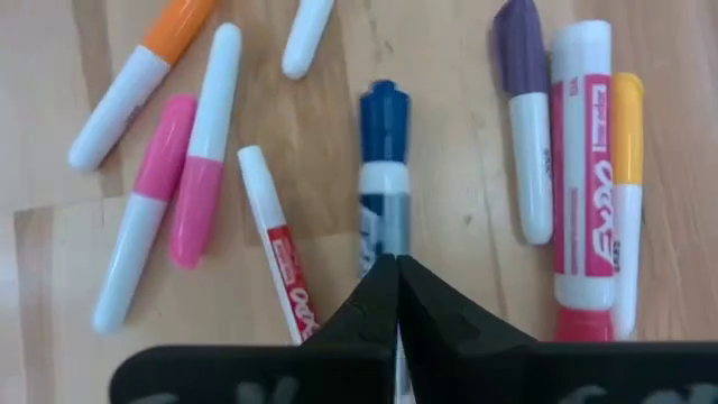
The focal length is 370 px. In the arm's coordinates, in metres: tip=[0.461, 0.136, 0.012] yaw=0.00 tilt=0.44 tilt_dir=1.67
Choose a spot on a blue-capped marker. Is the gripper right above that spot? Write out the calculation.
Blue-capped marker: pixel (381, 178)
Where the gripper would land: (393, 261)
Gap right in the picture ≈ -0.004 m
Gap up in the picture ≈ 0.028 m
Picture right, in the arm's axes = (cos(yaw), sin(yaw)) = (cos(0.00), sin(0.00)) = (1.000, 0.000)
Picture up, in the arm's axes = (-sin(yaw), cos(yaw)) = (0.000, 1.000)
Move = gap right * picture right + gap up * picture up = -0.004 * (1.000, 0.000) + 0.028 * (0.000, 1.000) = (-0.004, 0.028) m
Goal = tip + move = (0.461, 0.136) + (-0.004, 0.028) = (0.457, 0.164) m
Length of the move = sqrt((-0.004)^2 + 0.028^2) = 0.028 m
Lined up (within 0.02 m)? 0.028 >= 0.02, so no
